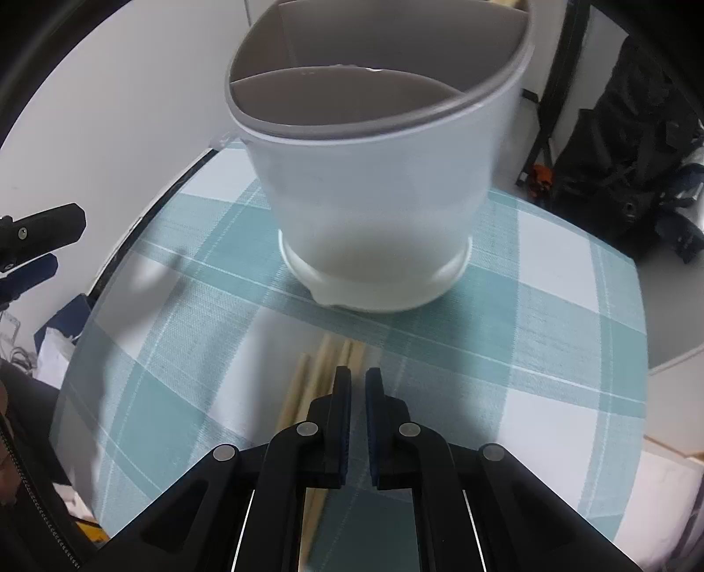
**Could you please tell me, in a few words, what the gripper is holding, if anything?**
Nothing; there's a gap between its fingers.

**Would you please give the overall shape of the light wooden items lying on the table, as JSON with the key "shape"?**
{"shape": "long and thin, like sticks"}

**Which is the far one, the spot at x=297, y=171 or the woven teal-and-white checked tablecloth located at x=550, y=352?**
The woven teal-and-white checked tablecloth located at x=550, y=352.

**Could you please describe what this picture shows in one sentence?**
A black two-fingered gripper reaches over a table with a teal-and-white checked cloth, where a few light wooden sticks lie in front of a white and grey divided container.

